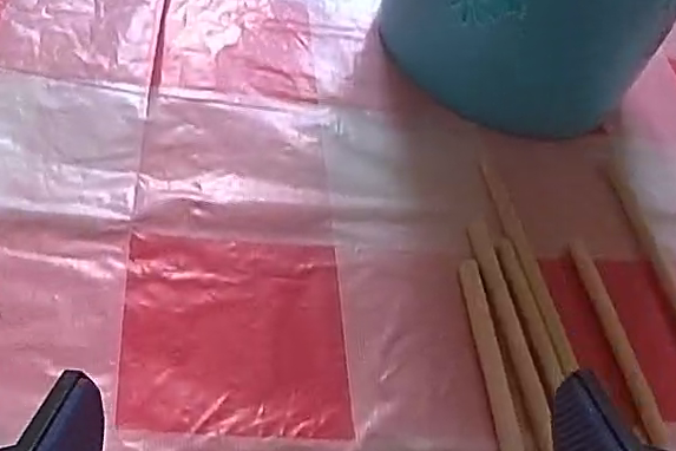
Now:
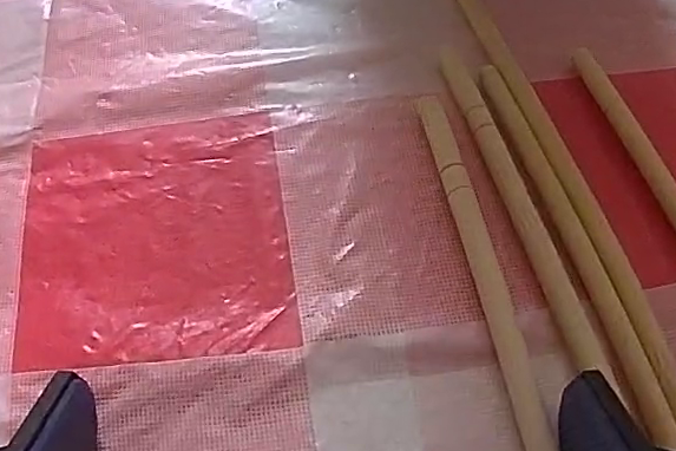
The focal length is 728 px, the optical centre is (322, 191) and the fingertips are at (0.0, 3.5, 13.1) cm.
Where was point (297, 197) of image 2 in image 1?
[354, 322]
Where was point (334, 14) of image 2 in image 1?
[388, 172]
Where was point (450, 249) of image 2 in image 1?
[470, 380]
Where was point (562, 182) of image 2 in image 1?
[552, 341]
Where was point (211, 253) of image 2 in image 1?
[284, 356]
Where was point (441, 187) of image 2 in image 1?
[469, 331]
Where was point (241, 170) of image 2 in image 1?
[310, 292]
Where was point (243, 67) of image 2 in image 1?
[314, 204]
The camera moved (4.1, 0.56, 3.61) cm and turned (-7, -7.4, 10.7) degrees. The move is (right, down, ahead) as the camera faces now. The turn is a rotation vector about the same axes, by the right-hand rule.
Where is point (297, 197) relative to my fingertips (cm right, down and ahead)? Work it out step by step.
Match in image 1: (354, 322)
Lens distortion: small
Without the rotation = (354, 322) rotated by (7, 7.4, -10.7) degrees = (463, 216)
Disparity in x = 463 - 297 = 166 px
Pixels from centre = 463 - 322 = 141 px
Depth = (focal length * move right - pixels from centre * move ahead) / disparity = (728 * 4.1 - 141 * 3.61) / 166 = (2984.8 - 509.01) / 166 = 2475.79 / 166 = 14.9 cm
Right of the camera = (x - centre x) * depth / focal length = (297 - 322) * 14.9 / 728 = -0.5 cm
Down from the camera = (y - centre y) * depth / focal length = (197 - 191) * 14.9 / 728 = 0.1 cm
Offset = (right, down, depth) - fingertips = (-0.5, 0.1, 14.9) - (0.0, 3.5, 13.1) = (-0.5, -3.4, 1.8) cm
Would closing now pinch that exact spot? no
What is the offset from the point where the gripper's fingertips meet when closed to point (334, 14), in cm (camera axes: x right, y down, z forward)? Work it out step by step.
Match in image 1: (388, 172)
Lens distortion: small
Without the rotation = (388, 172) rotated by (7, 7.4, -10.7) degrees = (472, 60)
Disparity in x = 472 - 334 = 138 px
Pixels from centre = 472 - 322 = 150 px
Depth = (focal length * move right - pixels from centre * move ahead) / disparity = (728 * 4.1 - 150 * 3.61) / 138 = (2984.8 - 541.5) / 138 = 2443.3 / 138 = 17.7 cm
Right of the camera = (x - centre x) * depth / focal length = (334 - 322) * 17.7 / 728 = 0.3 cm
Down from the camera = (y - centre y) * depth / focal length = (14 - 191) * 17.7 / 728 = -4.3 cm
Offset = (right, down, depth) - fingertips = (0.3, -4.3, 17.7) - (0.0, 3.5, 13.1) = (0.3, -7.8, 4.6) cm
Would closing now pinch that exact spot? no
